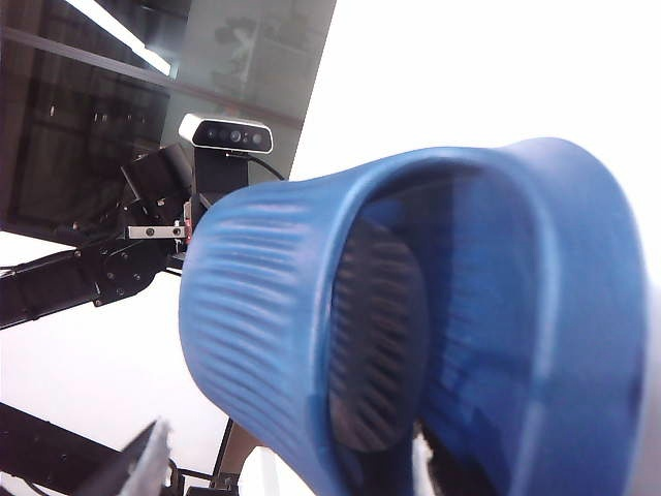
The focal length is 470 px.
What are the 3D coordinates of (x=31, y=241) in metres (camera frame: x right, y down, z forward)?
(-0.616, -0.011, 0.953)

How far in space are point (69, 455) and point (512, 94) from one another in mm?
548

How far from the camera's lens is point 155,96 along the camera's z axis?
2.853m

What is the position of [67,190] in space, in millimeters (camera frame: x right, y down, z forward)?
(-1677, -348, 2946)

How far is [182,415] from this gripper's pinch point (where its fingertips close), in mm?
1194

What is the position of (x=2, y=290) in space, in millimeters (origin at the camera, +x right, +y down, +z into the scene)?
(-315, 42, 444)

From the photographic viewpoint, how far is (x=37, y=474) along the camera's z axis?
46.7 centimetres

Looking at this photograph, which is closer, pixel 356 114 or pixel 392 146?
pixel 392 146

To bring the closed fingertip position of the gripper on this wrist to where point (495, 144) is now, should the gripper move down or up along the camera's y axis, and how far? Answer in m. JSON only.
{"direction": "up", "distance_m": 0.085}

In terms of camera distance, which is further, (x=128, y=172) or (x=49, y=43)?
(x=49, y=43)

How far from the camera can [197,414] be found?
3.854ft

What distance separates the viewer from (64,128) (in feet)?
9.319

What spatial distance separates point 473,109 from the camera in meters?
0.245

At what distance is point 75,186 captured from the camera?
294.8 centimetres

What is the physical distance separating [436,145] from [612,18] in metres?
0.121

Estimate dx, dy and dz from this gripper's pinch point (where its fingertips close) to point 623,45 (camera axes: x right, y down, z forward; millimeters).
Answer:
(106, -105, 63)

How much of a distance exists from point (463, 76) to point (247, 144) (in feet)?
0.685

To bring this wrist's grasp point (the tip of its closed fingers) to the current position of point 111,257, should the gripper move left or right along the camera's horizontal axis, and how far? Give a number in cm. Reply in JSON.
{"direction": "left", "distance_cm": 20.6}

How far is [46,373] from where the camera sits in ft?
3.586

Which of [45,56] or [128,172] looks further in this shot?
[45,56]

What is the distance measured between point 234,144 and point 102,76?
2.867 metres

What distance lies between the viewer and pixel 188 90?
2779 mm

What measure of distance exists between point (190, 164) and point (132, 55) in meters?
2.731

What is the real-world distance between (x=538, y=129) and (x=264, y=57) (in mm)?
2876

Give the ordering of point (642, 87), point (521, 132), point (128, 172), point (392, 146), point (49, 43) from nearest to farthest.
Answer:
point (642, 87) < point (521, 132) < point (392, 146) < point (128, 172) < point (49, 43)

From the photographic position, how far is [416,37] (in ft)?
1.146

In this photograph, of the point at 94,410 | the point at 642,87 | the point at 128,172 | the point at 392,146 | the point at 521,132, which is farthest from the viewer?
the point at 94,410
